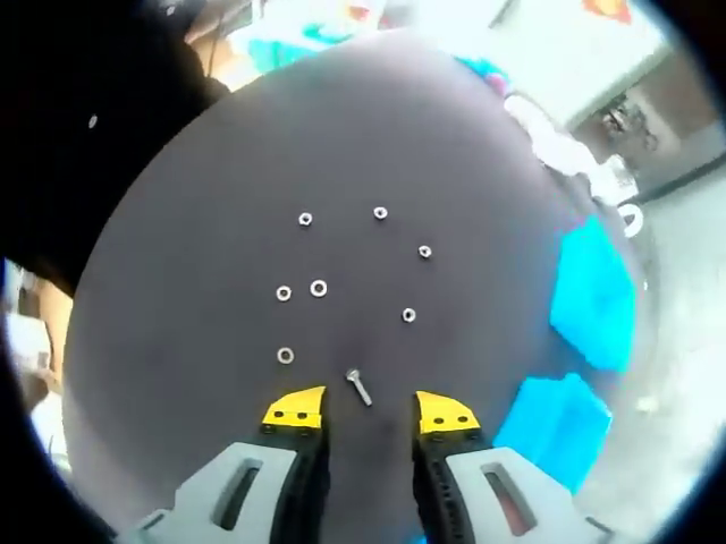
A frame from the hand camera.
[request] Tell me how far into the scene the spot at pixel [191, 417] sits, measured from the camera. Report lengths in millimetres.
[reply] 101
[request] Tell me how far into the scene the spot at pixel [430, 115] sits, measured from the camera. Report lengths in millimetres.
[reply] 196
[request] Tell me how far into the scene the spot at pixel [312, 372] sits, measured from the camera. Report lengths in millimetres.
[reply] 129
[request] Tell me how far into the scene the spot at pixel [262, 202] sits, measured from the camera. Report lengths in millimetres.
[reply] 140
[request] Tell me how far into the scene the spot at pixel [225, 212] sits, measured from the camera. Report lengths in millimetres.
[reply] 133
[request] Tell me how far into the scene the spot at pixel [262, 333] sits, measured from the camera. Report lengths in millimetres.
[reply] 126
